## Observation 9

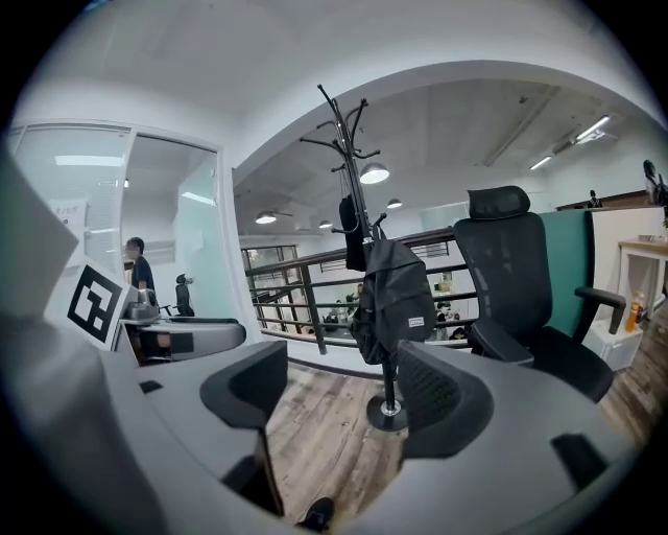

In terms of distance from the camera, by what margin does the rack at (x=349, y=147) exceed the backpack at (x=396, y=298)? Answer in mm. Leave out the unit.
98

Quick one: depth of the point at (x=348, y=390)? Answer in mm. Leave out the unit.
944

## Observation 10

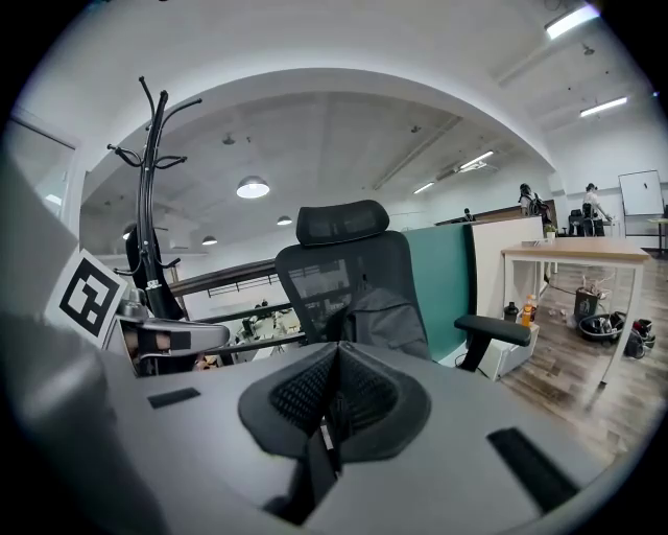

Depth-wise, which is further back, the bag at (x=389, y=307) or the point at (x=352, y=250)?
point at (x=352, y=250)

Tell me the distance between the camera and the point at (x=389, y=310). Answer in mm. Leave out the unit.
416

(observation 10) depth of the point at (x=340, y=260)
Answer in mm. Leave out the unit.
557

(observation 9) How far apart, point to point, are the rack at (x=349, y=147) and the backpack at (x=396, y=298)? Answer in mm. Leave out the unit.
630

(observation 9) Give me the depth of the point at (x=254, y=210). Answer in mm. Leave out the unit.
4258

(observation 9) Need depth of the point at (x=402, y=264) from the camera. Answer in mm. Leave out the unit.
485

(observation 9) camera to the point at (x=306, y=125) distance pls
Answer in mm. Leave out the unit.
1101

